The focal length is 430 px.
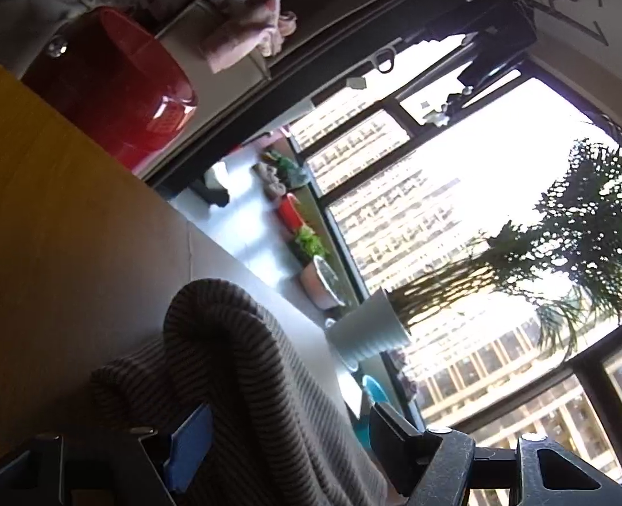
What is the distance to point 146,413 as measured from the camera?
0.19 meters

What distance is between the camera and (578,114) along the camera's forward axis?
2.46 m

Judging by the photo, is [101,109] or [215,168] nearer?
[101,109]

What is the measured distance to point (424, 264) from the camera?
266.4 centimetres

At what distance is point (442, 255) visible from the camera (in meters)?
2.63

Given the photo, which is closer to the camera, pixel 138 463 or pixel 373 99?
pixel 138 463

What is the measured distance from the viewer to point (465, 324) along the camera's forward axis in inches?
88.48

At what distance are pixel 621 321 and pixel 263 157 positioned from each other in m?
2.83

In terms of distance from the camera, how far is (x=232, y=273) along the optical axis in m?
0.45

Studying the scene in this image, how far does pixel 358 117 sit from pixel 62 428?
374.0cm

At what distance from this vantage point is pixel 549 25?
255.9 centimetres

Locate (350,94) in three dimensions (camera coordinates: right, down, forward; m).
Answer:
(0.388, -1.538, 3.947)

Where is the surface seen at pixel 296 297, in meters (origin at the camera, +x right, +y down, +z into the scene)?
(-0.076, 0.236, 2.284)

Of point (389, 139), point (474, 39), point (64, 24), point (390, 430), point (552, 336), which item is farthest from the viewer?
point (389, 139)

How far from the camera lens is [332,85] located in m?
4.03

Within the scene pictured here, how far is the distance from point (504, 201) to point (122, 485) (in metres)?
2.81

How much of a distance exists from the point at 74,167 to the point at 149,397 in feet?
0.68

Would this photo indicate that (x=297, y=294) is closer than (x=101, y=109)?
No

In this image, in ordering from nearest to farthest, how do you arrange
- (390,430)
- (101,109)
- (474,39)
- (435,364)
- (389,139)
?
1. (390,430)
2. (101,109)
3. (435,364)
4. (474,39)
5. (389,139)

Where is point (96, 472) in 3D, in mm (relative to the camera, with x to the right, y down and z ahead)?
(-47, 47, 76)

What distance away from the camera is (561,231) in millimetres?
1936

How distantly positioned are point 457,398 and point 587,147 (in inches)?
63.31

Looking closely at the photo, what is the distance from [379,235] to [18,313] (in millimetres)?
2862
